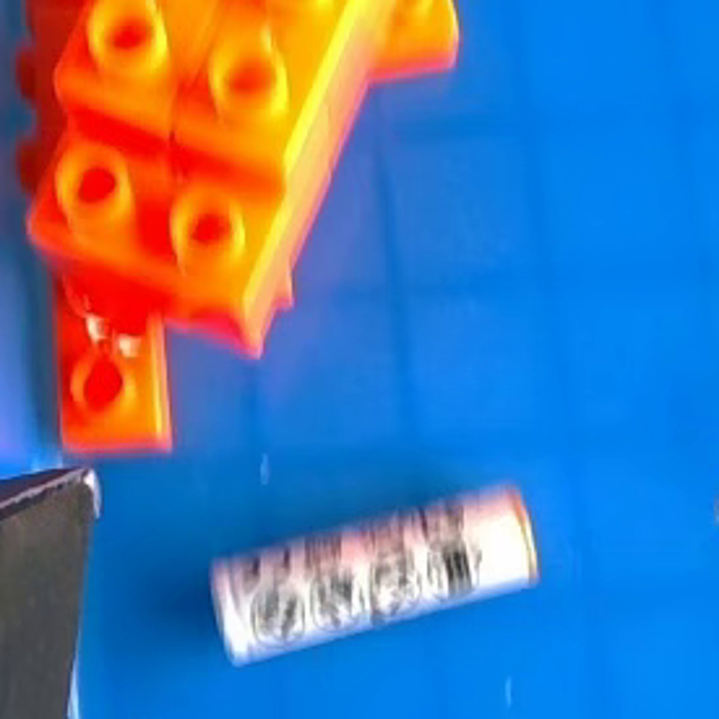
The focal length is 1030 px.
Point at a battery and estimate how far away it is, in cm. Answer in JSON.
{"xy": [373, 571], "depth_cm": 14.5}
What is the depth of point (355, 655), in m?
0.154
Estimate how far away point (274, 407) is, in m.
0.160
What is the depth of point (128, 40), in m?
0.124
